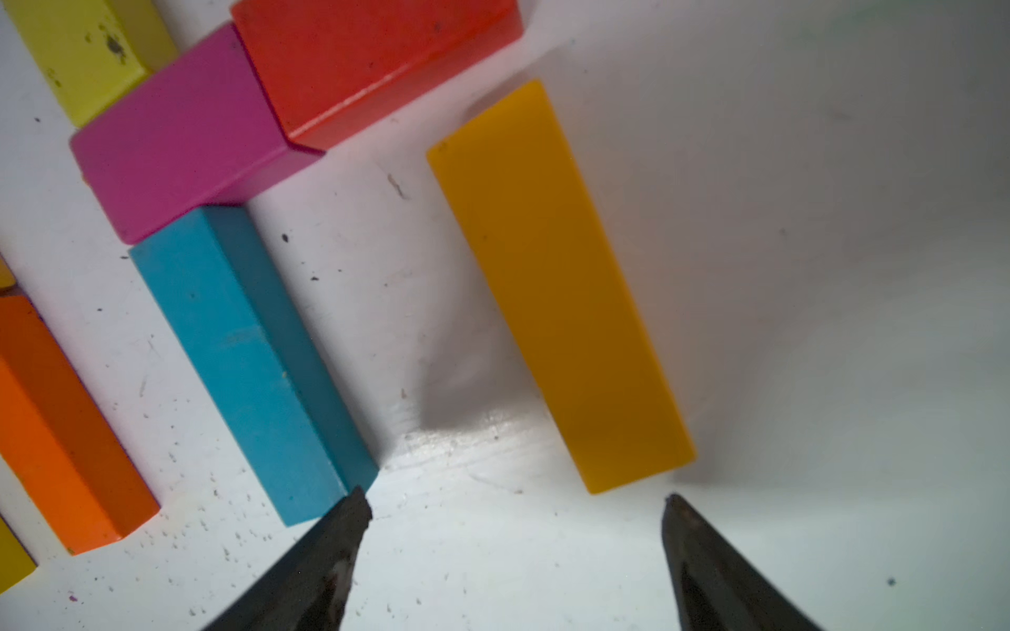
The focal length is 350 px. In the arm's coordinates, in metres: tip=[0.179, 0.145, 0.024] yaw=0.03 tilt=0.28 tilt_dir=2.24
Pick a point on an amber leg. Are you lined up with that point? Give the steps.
Amber leg: at (557, 283)
Spot straight below the gripper: (513, 474)
Gap right in the image ≈ 0.012 m
Gap up in the image ≈ 0.059 m
Image right, in the arm's axes = (cos(yaw), sin(yaw)) = (cos(0.03), sin(0.03)) = (1.000, 0.030)
Image up, in the arm's axes = (-sin(yaw), cos(yaw)) = (-0.030, 1.000)
Move = gap right × image right + gap up × image up = 0.012 × (1.000, 0.030) + 0.059 × (-0.030, 1.000) = (0.010, 0.059) m
New position = tip + move = (0.179, 0.145) + (0.010, 0.059) = (0.189, 0.204) m
Distance to move = √(0.010² + 0.059²) = 0.060 m
Lined up (within 0.02 m)? 0.060 ≥ 0.02, so no
